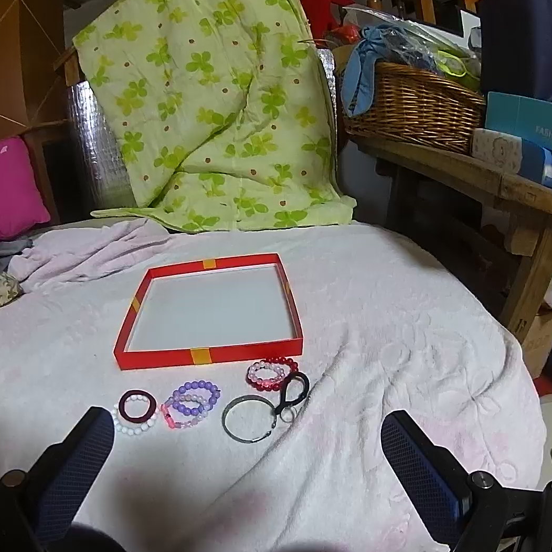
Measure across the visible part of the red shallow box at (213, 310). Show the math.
Physical span ≈ 27.9 cm
Edge pixels: (124, 319), (294, 303)
Span in the image = √((294 - 124)² + (319 - 303)²) = 171 px
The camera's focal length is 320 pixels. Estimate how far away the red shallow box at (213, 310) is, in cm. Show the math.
Distance from the camera = focal length × physical span / span in the image = 320 × 27.9 / 171 = 52.2 cm
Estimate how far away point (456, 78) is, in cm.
50.3
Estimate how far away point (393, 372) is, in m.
0.392
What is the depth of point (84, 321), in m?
0.551
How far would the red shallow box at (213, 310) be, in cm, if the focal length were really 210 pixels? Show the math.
Distance from the camera = focal length × physical span / span in the image = 210 × 27.9 / 171 = 34.3 cm
